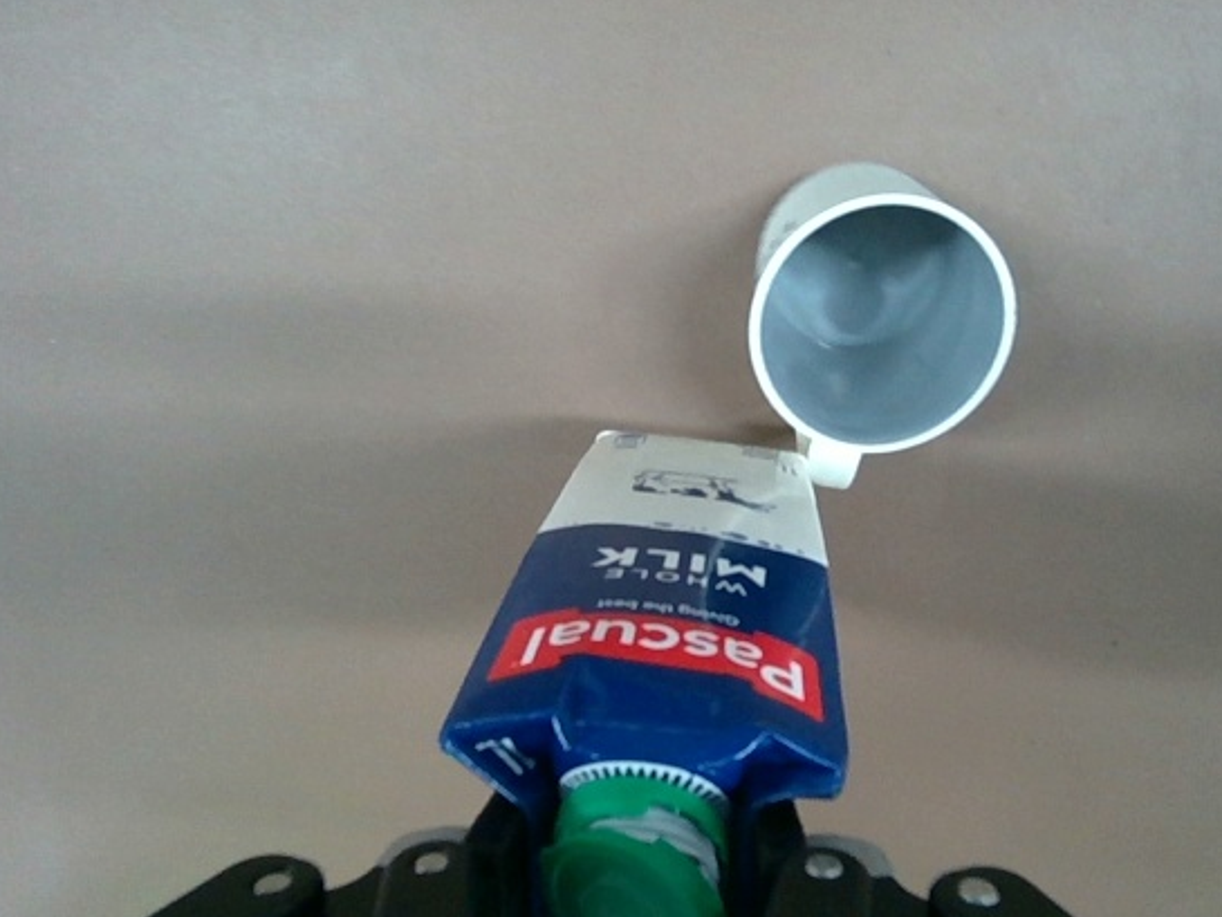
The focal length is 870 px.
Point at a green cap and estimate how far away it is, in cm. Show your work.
Position in the image: (635, 904)
Opposite edges: (551, 912), (719, 896)
Span in the image = sqrt((719 - 551)^2 + (912 - 896)^2) = 169 px
Physical span: about 2.5 cm
Distance from the camera = focal length * physical span / span in the image = 870 * 2.5 / 169 = 12.9 cm
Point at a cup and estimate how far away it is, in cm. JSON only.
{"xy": [884, 299], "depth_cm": 34.6}
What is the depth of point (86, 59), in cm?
35.2
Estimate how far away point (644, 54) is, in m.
0.337
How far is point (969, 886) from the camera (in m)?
0.111
